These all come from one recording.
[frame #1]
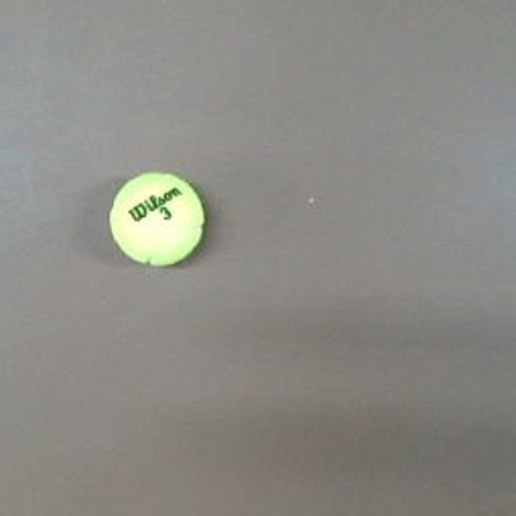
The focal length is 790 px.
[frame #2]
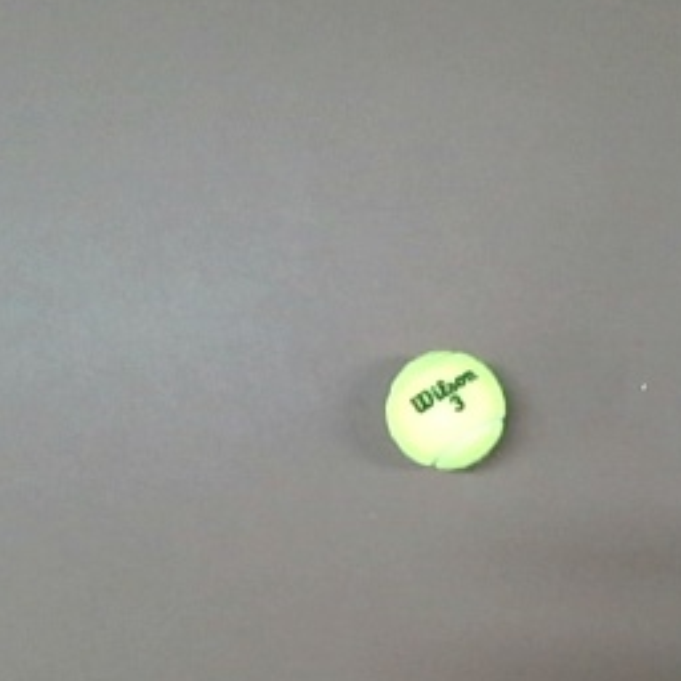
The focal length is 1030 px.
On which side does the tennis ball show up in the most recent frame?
right

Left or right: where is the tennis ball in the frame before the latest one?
left

